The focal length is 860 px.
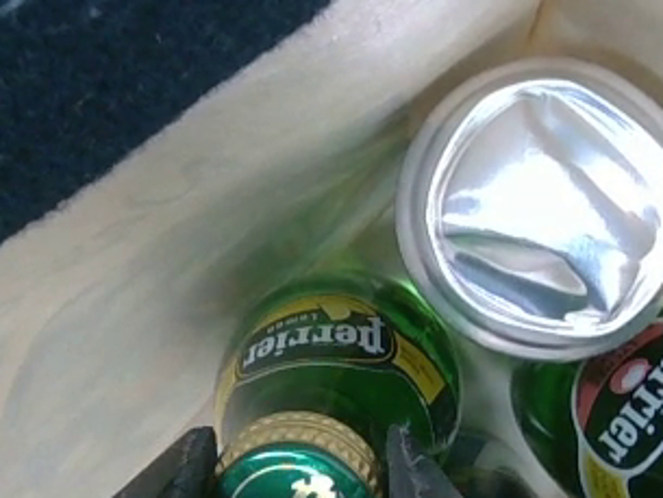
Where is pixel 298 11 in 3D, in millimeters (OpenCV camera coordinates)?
(-3, -18, 68)

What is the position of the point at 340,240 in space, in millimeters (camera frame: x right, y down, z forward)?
(3, -2, 281)

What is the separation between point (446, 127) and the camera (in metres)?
0.160

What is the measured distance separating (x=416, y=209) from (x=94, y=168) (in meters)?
0.100

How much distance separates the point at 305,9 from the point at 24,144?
0.078ft

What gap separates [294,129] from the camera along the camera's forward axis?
131 millimetres

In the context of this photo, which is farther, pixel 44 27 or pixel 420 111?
pixel 420 111

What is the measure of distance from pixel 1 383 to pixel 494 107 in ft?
0.318

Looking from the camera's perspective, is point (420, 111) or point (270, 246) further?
point (270, 246)

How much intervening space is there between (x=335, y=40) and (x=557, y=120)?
0.222ft

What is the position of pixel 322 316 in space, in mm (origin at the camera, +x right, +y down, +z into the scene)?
(-2, 15, 190)

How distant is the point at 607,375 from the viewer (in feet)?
0.630

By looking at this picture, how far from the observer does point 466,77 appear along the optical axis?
17.3cm

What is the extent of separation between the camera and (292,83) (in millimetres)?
106

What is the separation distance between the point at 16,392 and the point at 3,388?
0.010 metres

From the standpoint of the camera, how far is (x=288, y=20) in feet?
0.223

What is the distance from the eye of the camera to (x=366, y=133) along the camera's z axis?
0.169m

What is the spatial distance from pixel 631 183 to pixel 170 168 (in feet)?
0.277

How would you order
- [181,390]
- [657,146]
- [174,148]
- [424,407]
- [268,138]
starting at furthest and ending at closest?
[181,390] > [424,407] > [657,146] > [268,138] > [174,148]

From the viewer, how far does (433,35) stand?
0.420ft

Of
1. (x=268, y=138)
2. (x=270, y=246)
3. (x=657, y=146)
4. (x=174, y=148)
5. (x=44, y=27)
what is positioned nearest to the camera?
(x=44, y=27)

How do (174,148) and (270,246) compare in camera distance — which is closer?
(174,148)

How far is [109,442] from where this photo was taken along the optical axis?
226 mm
